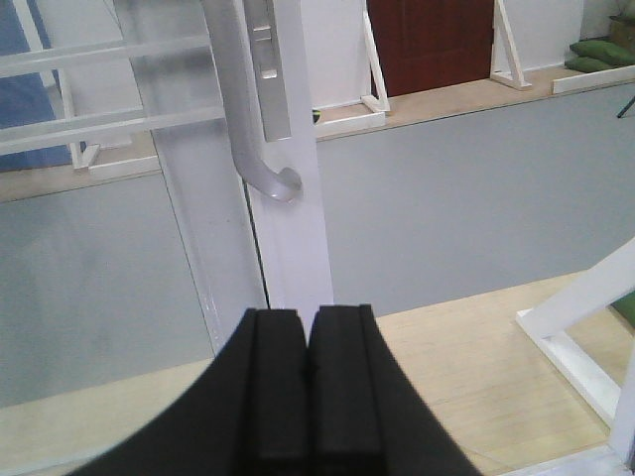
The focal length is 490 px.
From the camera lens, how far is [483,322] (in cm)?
131.6

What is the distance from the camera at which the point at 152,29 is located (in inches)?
16.80

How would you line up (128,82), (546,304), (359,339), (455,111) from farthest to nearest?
(455,111) → (546,304) → (128,82) → (359,339)

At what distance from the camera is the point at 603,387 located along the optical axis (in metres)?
1.07

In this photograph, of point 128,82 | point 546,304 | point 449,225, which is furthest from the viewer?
point 449,225

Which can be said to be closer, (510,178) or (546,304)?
(546,304)

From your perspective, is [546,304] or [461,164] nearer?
[546,304]

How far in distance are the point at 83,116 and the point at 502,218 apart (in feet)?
5.38

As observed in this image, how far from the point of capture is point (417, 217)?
187.9 cm

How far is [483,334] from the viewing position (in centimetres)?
127.9

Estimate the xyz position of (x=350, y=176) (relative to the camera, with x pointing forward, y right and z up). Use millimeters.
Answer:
(2280, 204, 201)

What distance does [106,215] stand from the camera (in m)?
0.52

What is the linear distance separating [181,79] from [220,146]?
0.07 metres

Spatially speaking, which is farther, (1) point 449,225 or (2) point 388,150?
(2) point 388,150

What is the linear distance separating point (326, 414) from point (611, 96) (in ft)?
10.64

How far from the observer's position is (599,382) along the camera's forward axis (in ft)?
3.54

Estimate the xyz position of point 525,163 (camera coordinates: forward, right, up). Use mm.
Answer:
(2195, 974, 251)

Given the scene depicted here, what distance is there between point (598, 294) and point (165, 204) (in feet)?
2.92

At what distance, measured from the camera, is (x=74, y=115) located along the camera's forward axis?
0.46 metres

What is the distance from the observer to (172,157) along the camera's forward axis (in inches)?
19.22

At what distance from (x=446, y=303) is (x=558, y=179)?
0.97 m

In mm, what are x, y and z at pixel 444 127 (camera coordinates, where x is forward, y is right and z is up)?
(2657, 748, 498)

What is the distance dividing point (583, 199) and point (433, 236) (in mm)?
620
